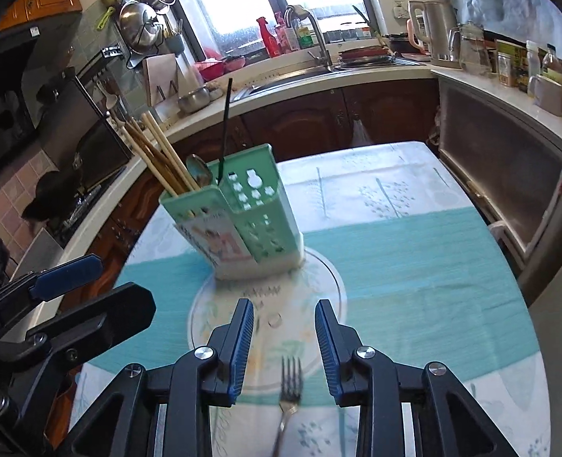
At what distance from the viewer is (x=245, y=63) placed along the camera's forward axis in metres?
1.174

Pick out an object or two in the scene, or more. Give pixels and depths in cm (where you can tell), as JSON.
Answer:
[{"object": "green perforated utensil holder", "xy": [241, 229], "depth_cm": 30.8}, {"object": "metal fork", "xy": [290, 383], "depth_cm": 22.3}, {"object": "thin black stick", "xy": [225, 127]}, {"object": "stove", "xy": [86, 206], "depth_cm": 65.2}, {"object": "metal spoon", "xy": [197, 172], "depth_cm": 31.5}]

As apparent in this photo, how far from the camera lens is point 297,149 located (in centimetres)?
94.3

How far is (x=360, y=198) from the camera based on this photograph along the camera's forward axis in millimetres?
401

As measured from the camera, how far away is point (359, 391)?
6.4 centimetres

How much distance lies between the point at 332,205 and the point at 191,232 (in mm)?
234

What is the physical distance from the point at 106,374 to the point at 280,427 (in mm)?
329

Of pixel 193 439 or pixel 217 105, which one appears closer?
pixel 193 439

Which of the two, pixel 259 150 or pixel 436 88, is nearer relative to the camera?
pixel 259 150

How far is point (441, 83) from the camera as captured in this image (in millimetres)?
592

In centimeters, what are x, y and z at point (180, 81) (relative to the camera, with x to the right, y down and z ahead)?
(-54.7, -81.6, 106.5)

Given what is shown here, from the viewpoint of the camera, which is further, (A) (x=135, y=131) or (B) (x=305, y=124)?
(B) (x=305, y=124)

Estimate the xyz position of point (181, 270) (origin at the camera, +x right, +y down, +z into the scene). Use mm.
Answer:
(-182, 75, 407)

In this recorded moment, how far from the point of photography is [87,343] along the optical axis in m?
0.065

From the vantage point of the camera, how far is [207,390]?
0.064 m

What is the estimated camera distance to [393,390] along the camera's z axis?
0.057m

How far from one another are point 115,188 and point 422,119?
1158mm

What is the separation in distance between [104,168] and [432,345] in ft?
3.906
